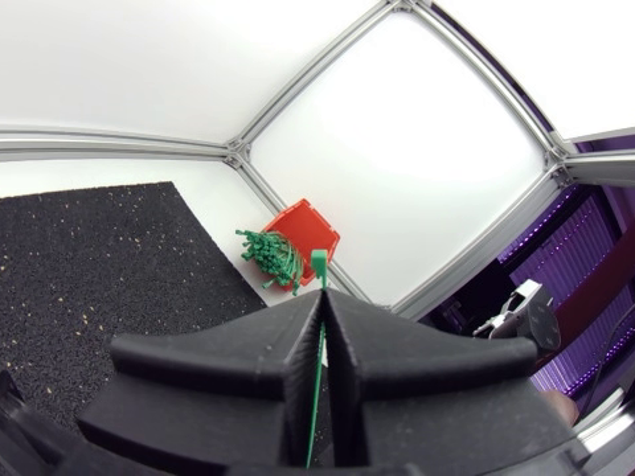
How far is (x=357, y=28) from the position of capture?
2.388 ft

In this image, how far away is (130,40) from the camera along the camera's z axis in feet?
1.07

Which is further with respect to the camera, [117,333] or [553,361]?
[553,361]

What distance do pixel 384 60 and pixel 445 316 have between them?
1599 millimetres

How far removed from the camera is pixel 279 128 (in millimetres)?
881

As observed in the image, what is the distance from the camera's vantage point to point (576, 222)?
2.02 meters

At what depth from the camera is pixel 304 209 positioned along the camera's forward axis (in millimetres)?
795

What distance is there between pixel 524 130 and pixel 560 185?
0.20m

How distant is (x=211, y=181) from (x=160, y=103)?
255mm

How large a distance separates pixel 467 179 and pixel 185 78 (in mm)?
766

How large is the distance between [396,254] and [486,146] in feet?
1.38

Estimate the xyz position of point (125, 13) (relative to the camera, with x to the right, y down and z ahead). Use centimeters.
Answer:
(-28.5, -31.7, 27.5)

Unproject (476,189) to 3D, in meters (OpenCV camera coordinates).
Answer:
(0.459, -0.133, 0.769)

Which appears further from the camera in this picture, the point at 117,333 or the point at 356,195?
the point at 356,195

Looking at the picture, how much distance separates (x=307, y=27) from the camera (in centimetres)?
62.7

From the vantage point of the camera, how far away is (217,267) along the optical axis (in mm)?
514

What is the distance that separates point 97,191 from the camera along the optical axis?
1.241 ft

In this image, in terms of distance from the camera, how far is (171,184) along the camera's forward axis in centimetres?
55.4

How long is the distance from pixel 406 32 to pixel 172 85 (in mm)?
677

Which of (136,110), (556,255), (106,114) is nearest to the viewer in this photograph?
(106,114)

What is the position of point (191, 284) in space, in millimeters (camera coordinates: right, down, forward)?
(-196, 75, 435)

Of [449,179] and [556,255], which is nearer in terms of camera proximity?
[449,179]

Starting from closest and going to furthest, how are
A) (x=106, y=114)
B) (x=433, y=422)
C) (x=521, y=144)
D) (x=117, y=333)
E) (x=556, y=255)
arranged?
(x=433, y=422)
(x=117, y=333)
(x=106, y=114)
(x=521, y=144)
(x=556, y=255)
